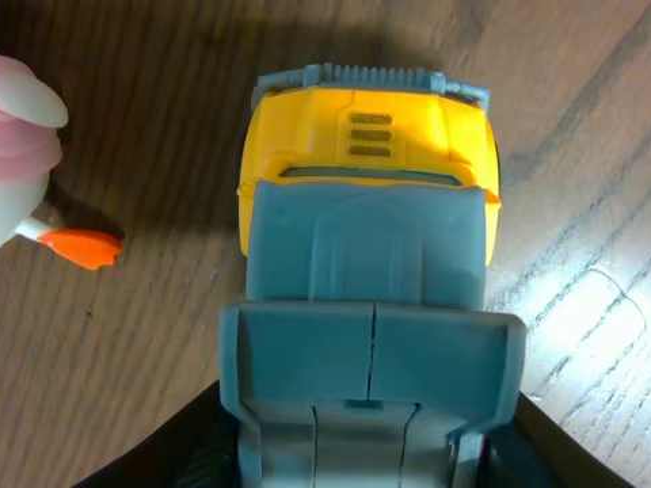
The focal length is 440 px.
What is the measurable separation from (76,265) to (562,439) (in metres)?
0.14

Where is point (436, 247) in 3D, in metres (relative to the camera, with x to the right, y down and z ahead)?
(0.019, 0.001, 0.073)

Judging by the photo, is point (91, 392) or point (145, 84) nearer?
point (145, 84)

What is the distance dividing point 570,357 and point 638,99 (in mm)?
84

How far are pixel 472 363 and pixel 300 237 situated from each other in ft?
0.11

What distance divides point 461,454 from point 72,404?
0.15 m

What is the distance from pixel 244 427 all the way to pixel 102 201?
9.7 centimetres

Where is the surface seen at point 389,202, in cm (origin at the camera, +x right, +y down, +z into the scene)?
(1.1, -0.7, 7.4)

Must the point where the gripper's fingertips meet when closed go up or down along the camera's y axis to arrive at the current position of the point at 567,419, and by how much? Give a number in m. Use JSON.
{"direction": "down", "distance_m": 0.029}

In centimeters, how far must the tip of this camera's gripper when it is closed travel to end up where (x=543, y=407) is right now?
9.3

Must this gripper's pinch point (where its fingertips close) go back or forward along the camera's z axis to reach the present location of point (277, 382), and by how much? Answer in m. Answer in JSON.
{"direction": "back", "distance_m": 0.023}

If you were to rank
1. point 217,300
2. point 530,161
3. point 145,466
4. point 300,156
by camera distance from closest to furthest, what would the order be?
point 145,466, point 300,156, point 530,161, point 217,300

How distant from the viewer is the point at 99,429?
165mm

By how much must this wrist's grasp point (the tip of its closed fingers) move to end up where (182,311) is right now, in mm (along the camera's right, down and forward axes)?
(-54, -12, 55)

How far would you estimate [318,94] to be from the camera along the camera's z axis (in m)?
0.08

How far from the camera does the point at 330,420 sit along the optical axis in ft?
0.24

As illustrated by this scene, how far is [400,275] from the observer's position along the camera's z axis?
2.87 inches

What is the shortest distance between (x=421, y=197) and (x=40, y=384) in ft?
0.51

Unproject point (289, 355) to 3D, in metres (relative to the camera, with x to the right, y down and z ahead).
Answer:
(-0.006, 0.018, 0.071)

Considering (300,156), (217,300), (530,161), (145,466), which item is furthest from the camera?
(217,300)

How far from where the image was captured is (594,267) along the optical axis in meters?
0.14

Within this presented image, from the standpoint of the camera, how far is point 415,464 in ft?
0.25

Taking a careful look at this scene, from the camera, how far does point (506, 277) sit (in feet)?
0.45

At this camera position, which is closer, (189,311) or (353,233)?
(353,233)

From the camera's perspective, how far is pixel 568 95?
0.398ft

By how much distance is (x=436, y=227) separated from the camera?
74 mm
